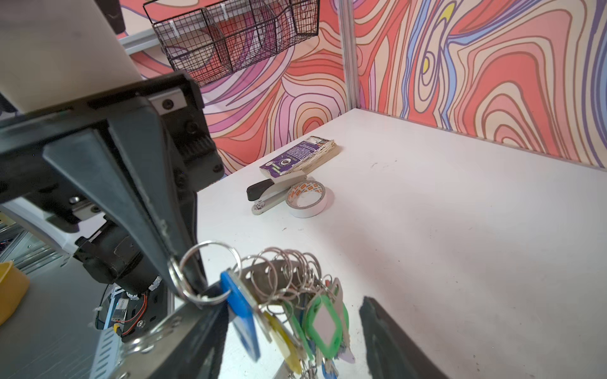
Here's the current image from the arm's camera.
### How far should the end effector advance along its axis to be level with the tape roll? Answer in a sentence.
In the pointing direction, the distance still to close between the jaws and the tape roll is 35.3 cm.

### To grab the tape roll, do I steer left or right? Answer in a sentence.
Aligning the TCP with the tape roll requires a shift to the right.

